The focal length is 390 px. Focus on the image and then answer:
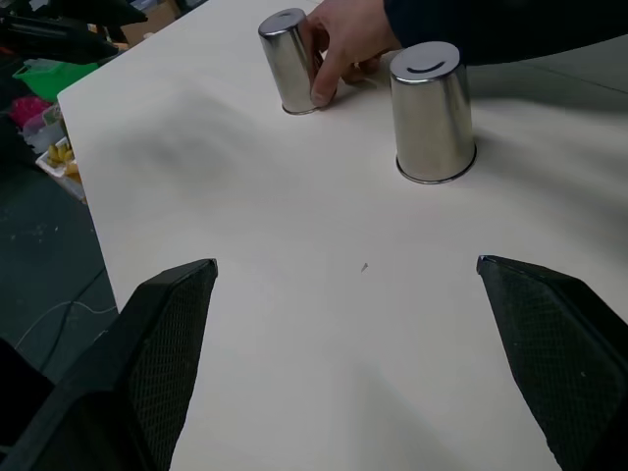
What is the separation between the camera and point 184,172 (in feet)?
1.248

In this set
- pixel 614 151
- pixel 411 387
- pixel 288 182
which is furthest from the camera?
pixel 288 182

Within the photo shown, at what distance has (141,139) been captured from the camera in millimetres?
448

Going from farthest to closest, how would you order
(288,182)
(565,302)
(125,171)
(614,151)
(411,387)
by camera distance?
1. (125,171)
2. (288,182)
3. (614,151)
4. (411,387)
5. (565,302)

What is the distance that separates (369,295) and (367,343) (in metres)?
0.032

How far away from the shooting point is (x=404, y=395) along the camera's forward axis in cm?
18.9

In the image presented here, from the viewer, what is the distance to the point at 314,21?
347mm

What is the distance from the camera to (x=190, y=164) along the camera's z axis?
1.266ft

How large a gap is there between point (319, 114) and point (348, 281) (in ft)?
0.638

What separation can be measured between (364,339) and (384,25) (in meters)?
0.240

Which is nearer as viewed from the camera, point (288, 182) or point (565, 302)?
point (565, 302)

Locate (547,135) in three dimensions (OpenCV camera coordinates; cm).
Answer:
(16.8, -7.0, 27.0)

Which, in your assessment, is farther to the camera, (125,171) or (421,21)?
(125,171)

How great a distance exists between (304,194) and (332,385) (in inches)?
6.09

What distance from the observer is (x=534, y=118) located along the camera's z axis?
0.283 m

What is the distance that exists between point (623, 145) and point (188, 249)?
1.031ft

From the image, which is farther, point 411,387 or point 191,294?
point 411,387

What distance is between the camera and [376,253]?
25.4 centimetres

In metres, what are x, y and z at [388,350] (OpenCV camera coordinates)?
(0.043, 0.062, 0.208)

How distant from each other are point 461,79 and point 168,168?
0.942 feet

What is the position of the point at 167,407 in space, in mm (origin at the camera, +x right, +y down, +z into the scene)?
(-25, 31, 69)

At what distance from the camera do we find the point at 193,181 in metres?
0.368

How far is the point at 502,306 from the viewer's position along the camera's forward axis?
9.2 cm
